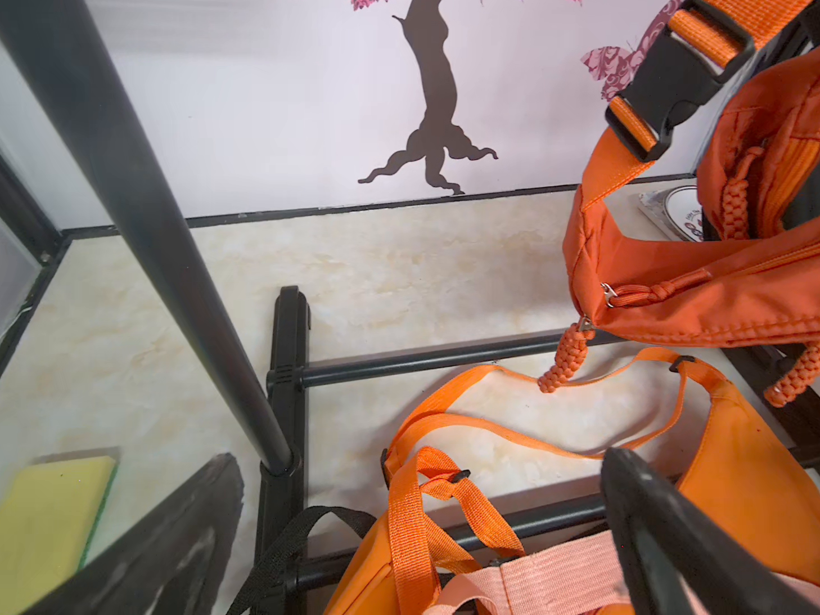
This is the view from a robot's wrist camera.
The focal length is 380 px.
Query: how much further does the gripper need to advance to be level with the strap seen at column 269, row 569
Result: About 3.6 inches.
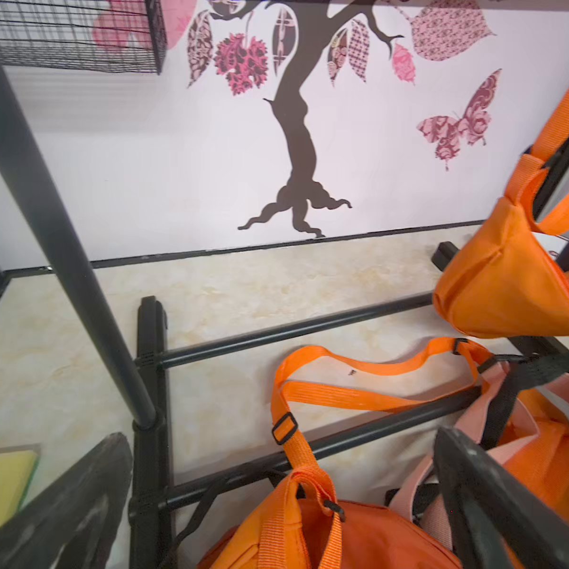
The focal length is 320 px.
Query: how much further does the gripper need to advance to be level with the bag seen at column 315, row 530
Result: About 3.0 inches.
